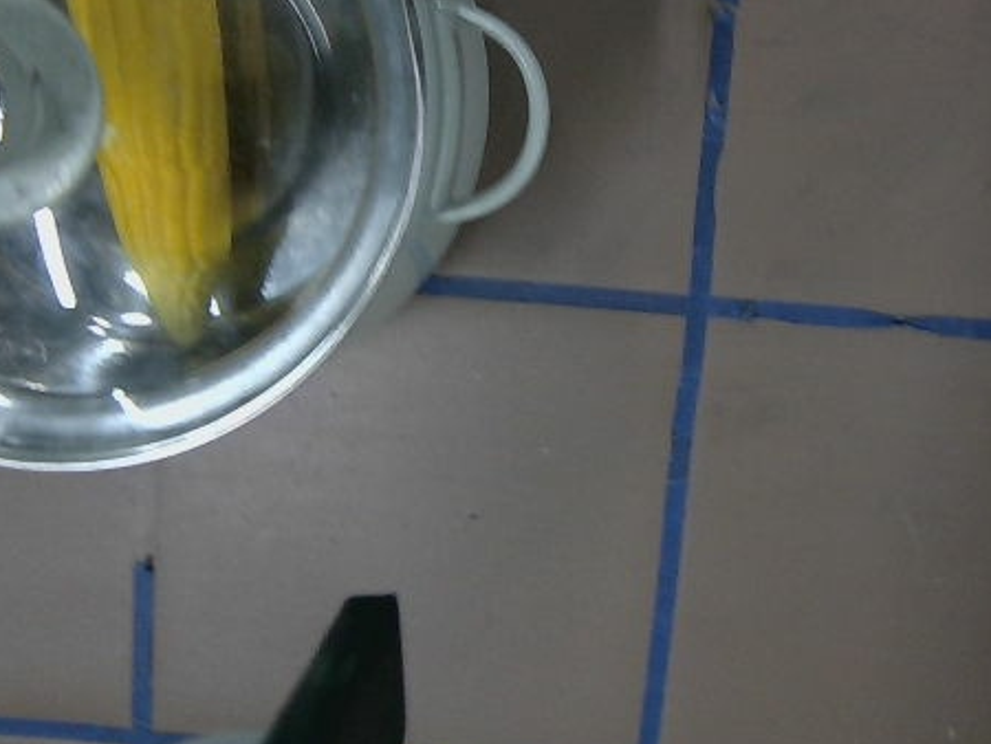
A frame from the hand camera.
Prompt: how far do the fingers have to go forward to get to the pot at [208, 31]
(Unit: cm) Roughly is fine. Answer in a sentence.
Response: In the pointing direction, the distance still to close between the jaws and the pot at [208, 31] is 22 centimetres.

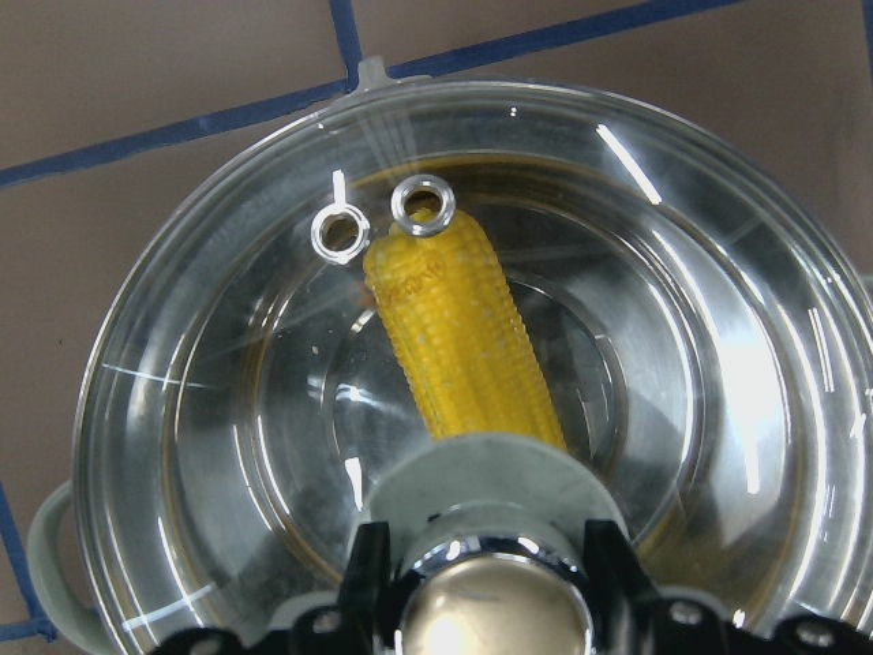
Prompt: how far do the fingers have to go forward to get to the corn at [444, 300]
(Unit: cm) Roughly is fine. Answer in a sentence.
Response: In the pointing direction, the distance still to close between the jaws and the corn at [444, 300] is 7 centimetres.

